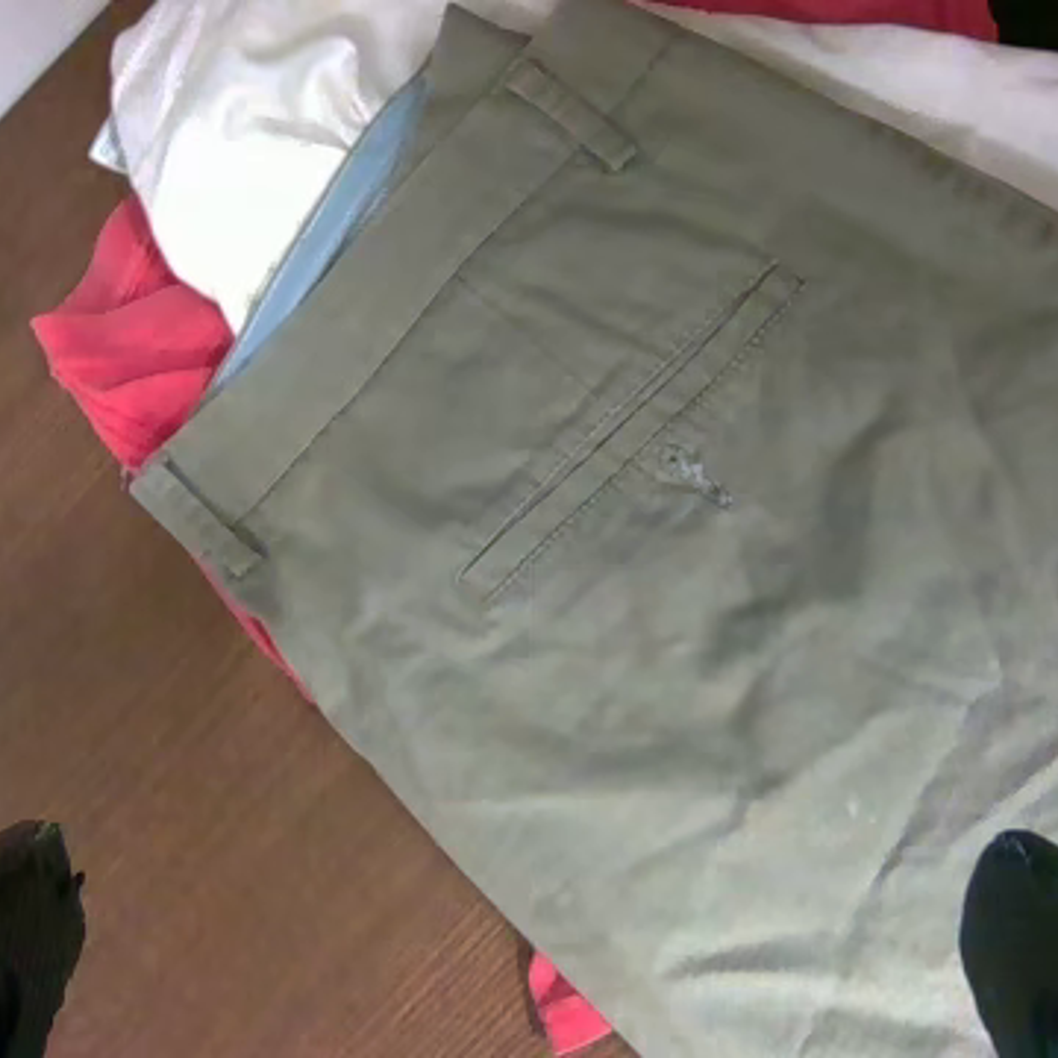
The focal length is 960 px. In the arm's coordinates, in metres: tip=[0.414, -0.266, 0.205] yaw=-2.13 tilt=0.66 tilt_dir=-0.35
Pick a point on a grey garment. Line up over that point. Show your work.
Grey garment: at (800, 542)
Where the gripper would land: (621, 782)
Error right in the picture ≈ 0.051 m
Error up in the picture ≈ 0.066 m
Picture right, in the arm's axes = (cos(yaw), sin(yaw)) = (cos(-2.13), sin(-2.13)) = (-0.531, -0.848)
Picture up, in the arm's axes = (-sin(yaw), cos(yaw)) = (0.848, -0.531)
Move = error right × picture right + error up × picture up = 0.051 × (-0.531, -0.848) + 0.066 × (0.848, -0.531) = (0.029, -0.078) m
Goal = tip + move = (0.414, -0.266) + (0.029, -0.078) = (0.443, -0.344) m
Distance to move = √(0.029² + (-0.078)²) = 0.083 m
Already lined up (within 0.02 m)? 0.083 ≥ 0.02, so no
